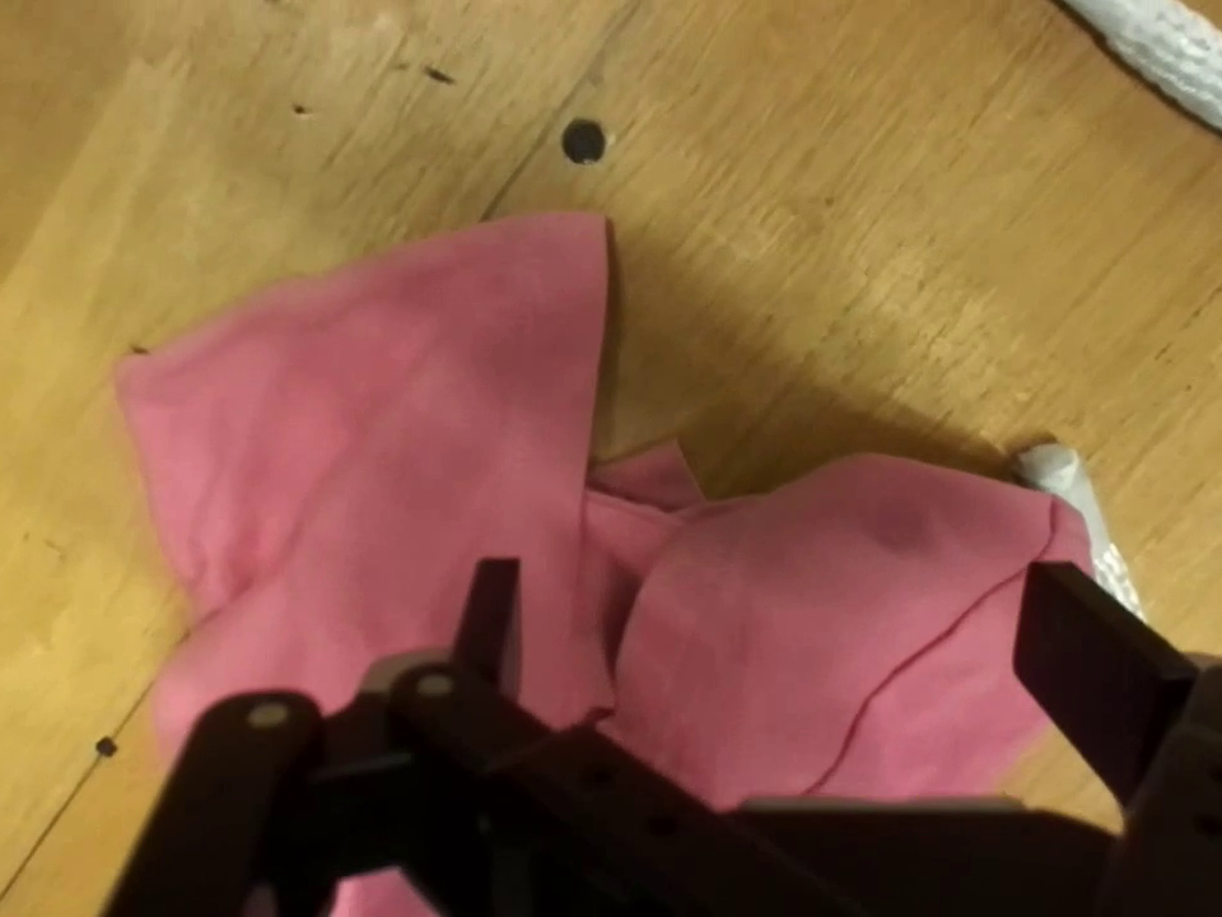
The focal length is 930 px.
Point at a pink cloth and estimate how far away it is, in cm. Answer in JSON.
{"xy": [782, 625], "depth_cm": 19.5}
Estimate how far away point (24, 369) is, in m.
0.218
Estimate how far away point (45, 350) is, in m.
0.217
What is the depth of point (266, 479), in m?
0.223
